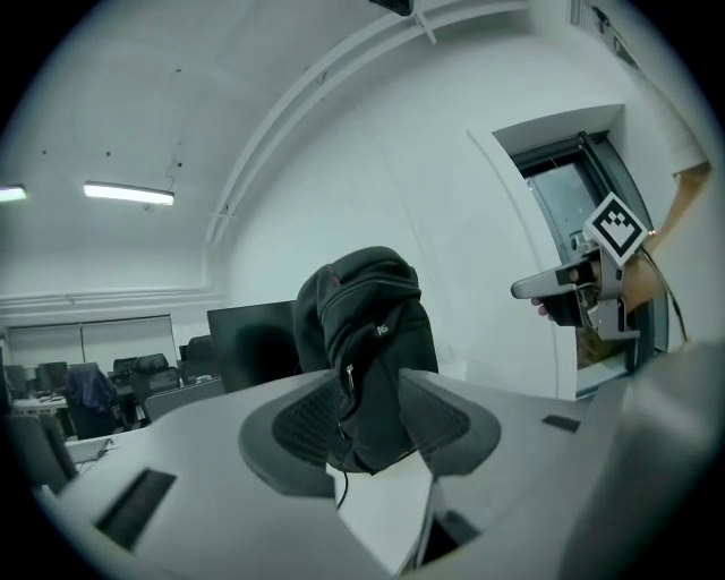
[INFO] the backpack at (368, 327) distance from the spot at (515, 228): 827 millimetres
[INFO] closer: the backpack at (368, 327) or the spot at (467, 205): the backpack at (368, 327)
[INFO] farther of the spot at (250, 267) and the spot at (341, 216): the spot at (250, 267)
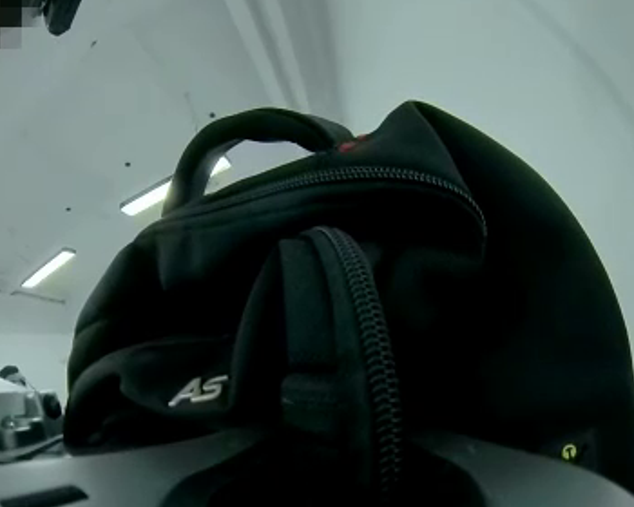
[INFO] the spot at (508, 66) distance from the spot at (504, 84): 40 millimetres
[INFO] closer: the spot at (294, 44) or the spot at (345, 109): the spot at (294, 44)
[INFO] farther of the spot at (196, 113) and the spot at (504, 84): the spot at (196, 113)
